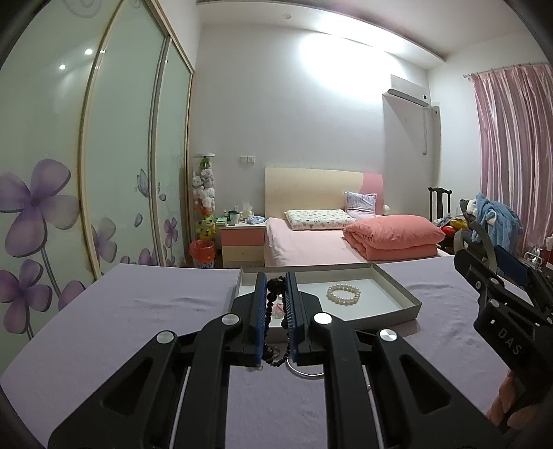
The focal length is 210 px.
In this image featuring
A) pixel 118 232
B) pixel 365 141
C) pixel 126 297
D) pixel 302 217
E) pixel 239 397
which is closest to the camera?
pixel 239 397

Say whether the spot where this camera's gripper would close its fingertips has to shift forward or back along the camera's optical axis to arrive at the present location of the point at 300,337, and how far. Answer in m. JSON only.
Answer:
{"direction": "back", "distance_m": 0.061}

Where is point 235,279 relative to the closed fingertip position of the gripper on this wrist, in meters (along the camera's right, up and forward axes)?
(-0.092, -0.091, 0.335)

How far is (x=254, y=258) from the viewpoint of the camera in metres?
2.105

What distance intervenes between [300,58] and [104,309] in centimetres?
284.4

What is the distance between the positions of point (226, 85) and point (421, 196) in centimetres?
296.3

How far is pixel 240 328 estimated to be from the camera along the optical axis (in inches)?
2.84

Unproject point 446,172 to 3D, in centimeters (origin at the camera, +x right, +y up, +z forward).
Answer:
(244.3, 73.8, 226.7)

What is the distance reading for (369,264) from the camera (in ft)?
1.587

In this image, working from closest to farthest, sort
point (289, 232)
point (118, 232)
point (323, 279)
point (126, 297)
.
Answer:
point (126, 297) → point (323, 279) → point (118, 232) → point (289, 232)

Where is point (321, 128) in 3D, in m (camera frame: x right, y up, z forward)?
(0.523, 1.096, 2.236)

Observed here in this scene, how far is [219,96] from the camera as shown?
6.652 ft

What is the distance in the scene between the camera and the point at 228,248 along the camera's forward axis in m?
2.069

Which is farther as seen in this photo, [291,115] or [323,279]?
[291,115]

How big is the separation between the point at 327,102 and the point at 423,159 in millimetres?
1627

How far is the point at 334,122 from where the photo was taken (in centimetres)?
223.3

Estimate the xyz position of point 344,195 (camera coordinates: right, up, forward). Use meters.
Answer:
(0.785, 0.329, 2.351)

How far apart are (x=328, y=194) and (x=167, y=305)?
2192mm

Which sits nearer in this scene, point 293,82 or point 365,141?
point 293,82

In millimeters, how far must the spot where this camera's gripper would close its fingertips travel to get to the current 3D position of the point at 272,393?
169

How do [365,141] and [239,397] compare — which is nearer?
[239,397]

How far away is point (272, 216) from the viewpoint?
2.310m

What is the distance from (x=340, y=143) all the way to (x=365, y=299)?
2280mm

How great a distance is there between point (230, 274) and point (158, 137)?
1.410 m

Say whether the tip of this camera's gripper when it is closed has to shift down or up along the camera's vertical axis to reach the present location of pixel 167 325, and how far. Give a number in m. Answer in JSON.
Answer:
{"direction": "down", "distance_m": 0.131}

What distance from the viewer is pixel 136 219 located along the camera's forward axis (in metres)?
1.162

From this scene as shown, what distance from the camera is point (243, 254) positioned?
2089 millimetres
